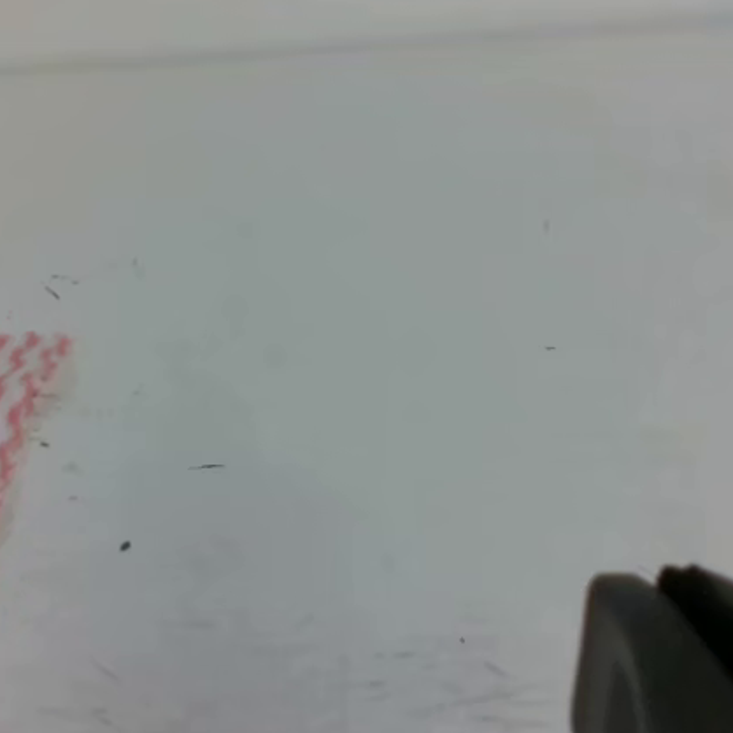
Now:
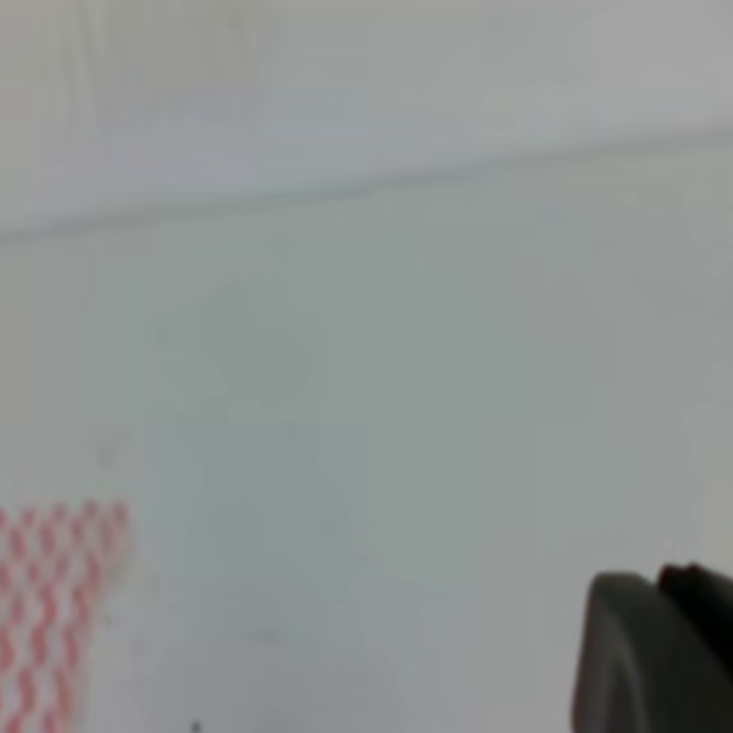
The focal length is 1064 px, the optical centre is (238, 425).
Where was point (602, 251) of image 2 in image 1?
[575, 121]
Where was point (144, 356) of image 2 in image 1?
[99, 191]
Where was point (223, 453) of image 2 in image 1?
[173, 291]
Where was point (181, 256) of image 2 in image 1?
[144, 94]
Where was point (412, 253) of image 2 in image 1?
[384, 109]
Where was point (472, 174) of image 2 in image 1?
[452, 35]
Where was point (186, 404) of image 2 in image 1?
[139, 240]
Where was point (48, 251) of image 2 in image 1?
[4, 78]
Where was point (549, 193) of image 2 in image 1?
[529, 60]
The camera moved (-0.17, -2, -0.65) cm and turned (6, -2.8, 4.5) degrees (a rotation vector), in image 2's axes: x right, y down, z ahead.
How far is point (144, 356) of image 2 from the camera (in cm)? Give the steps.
Same point in image 1: (99, 191)
Lens distortion: small
With the camera's turn undone = (99, 191) rotated by (-6, 2.8, -4.5) degrees = (140, 316)
Disparity in y = 316 - 356 = -40 px
Pixels from centre = 316 - 425 = -109 px
Depth = (focal length * move down - pixels from centre * move ahead) / disparity = (1064 * (-2) - (-109) * (-0.65)) / (-40) = (-2128 - 70.85) / (-40) = -2198.85 / (-40) = 55.0 cm
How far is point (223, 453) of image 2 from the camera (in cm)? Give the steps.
Same point in image 1: (173, 291)
Lens distortion: small
With the camera's turn undone = (173, 291) rotated by (-6, 2.8, -4.5) degrees = (220, 407)
Disparity in y = 407 - 453 = -46 px
Pixels from centre = 407 - 425 = -18 px
Depth = (focal length * move down - pixels from centre * move ahead) / disparity = (1064 * (-2) - (-18) * (-0.65)) / (-46) = (-2128 - 11.7) / (-46) = -2139.7 / (-46) = 46.5 cm
